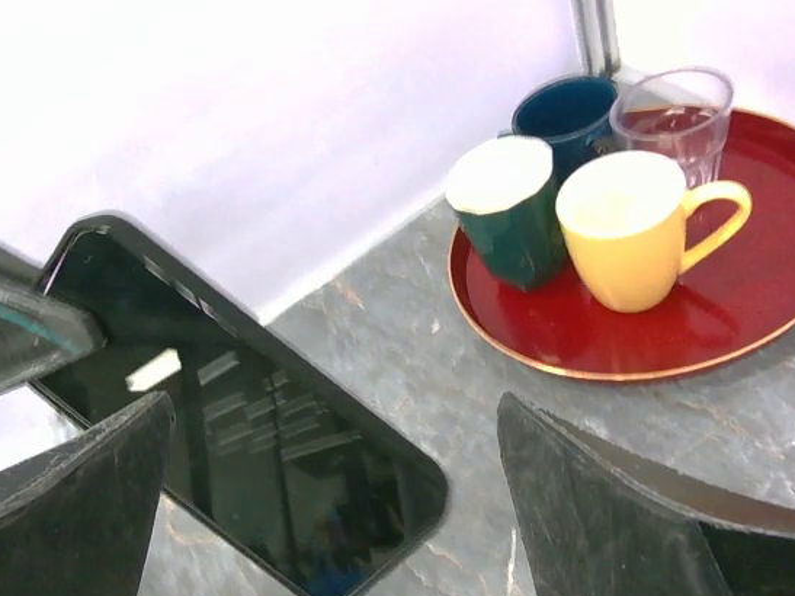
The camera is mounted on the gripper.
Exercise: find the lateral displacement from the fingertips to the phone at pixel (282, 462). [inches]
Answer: Left: 0.7 inches
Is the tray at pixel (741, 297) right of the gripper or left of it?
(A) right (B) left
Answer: A
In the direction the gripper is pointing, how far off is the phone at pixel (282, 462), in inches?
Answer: 0.2 inches
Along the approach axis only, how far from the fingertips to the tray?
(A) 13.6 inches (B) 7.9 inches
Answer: B
